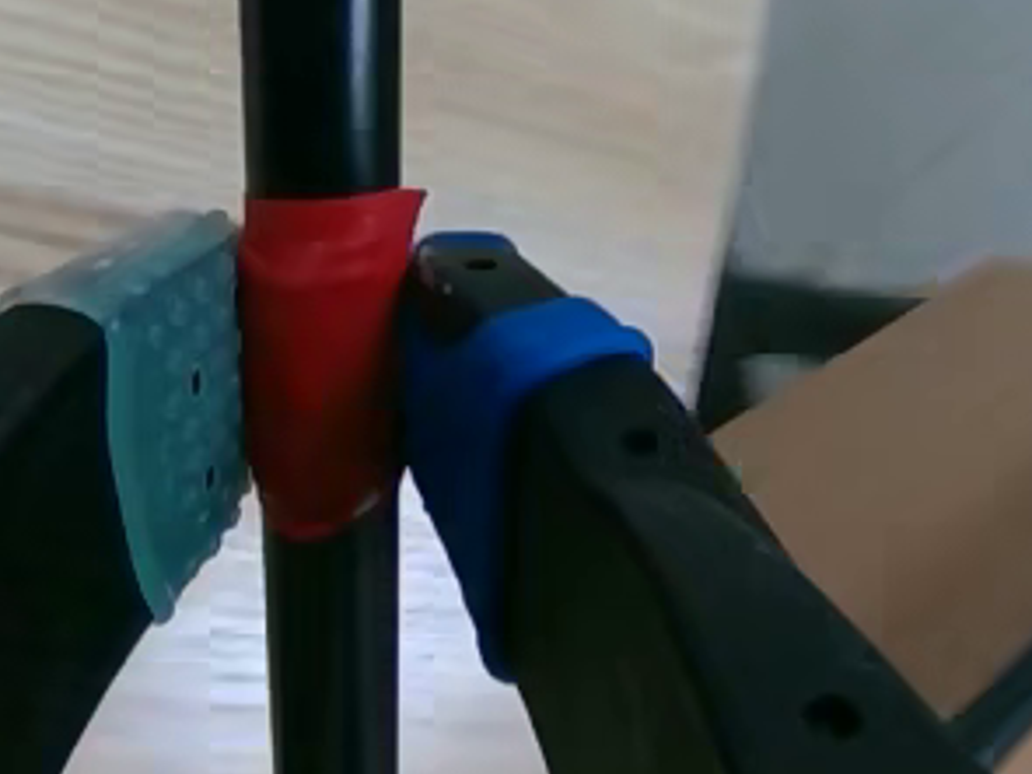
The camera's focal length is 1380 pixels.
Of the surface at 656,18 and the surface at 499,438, the surface at 499,438 is higher.
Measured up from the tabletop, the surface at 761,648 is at 227 mm.
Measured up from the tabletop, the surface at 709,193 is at 0 mm.
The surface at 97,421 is 182 mm above the tabletop.
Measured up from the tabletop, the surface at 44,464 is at 187 mm.
